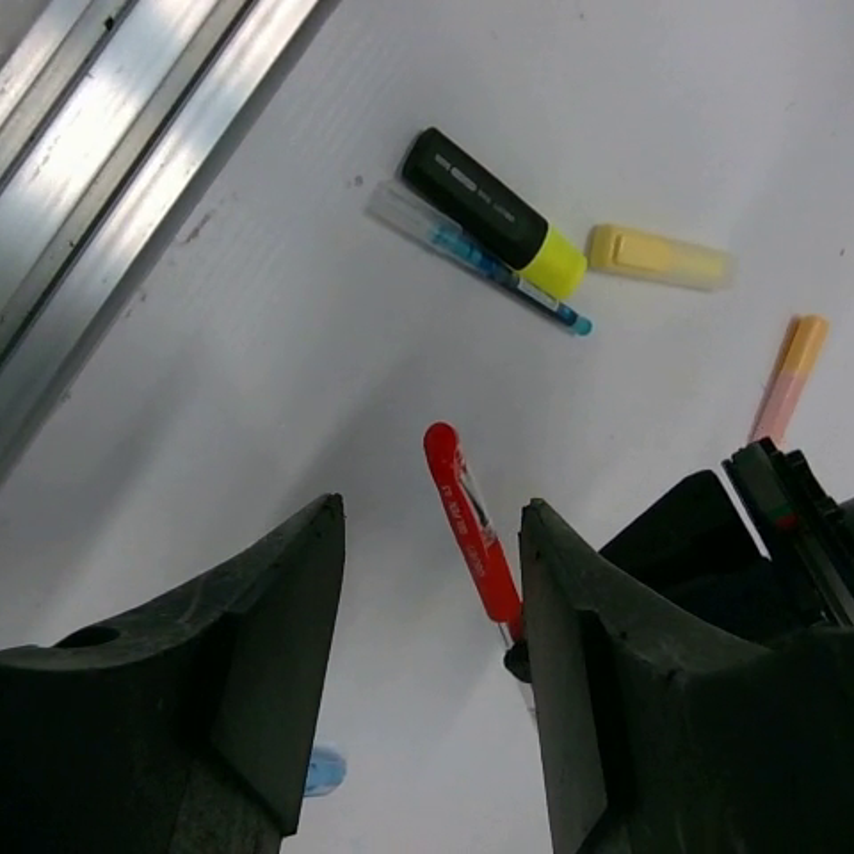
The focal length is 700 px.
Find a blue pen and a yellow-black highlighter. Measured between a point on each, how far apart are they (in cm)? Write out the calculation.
Blue pen: pixel (392, 205), depth ≈ 29.3 cm
Yellow-black highlighter: pixel (438, 169), depth ≈ 28.7 cm
Gap in the image plane ≈ 2.3 cm
Depth gap = 29.3 − 28.7 = 0.6 cm
Straight-line distance = √(gap in the image plane² + depth gap²) = √(2.3² + 0.6²) = 2.4 cm
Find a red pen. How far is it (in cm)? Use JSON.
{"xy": [490, 579], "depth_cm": 19.3}
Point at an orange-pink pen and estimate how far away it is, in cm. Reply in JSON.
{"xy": [810, 330], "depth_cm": 48.7}
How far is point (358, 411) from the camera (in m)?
0.311
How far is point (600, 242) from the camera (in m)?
0.359
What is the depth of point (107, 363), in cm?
24.7
